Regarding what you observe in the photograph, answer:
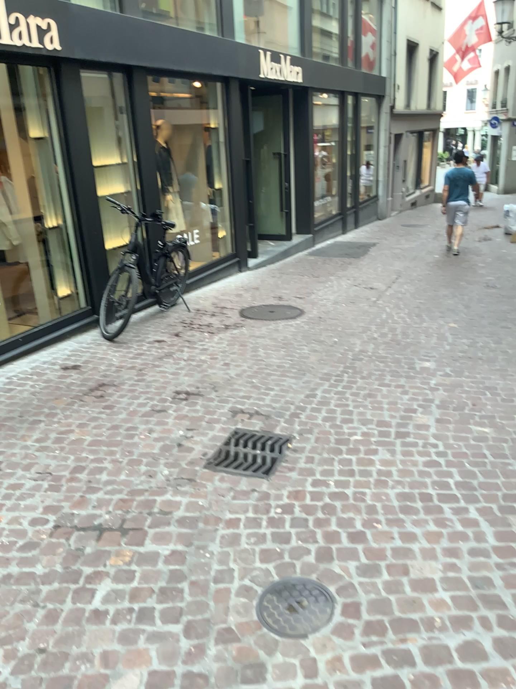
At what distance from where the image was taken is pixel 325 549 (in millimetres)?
2385

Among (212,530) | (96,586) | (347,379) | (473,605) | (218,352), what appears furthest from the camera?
(218,352)

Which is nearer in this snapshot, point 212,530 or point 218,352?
point 212,530

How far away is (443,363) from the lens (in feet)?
14.5

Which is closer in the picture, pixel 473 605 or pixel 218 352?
pixel 473 605

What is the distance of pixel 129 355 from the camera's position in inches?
191

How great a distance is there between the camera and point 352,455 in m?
3.15

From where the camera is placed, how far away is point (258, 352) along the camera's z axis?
482cm

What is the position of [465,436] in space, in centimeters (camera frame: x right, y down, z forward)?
(119, 56, 327)

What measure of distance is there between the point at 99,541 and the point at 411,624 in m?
1.33

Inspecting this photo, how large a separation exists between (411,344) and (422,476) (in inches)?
84.5

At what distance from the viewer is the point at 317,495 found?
278 centimetres

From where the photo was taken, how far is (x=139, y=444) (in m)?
3.35

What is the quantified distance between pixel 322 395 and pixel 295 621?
2.06m

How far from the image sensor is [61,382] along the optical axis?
430 centimetres

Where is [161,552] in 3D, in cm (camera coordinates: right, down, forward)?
(-40, 91, 242)

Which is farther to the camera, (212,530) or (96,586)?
(212,530)

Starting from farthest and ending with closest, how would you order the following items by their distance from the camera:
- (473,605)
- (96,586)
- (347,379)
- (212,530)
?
(347,379), (212,530), (96,586), (473,605)

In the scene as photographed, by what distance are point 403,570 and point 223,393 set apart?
6.76ft

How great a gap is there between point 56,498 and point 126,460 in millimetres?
445

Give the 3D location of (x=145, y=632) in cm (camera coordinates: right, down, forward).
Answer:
(-39, 103, 201)

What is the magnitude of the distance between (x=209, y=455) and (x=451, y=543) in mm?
1385

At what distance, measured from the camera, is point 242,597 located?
2148 mm
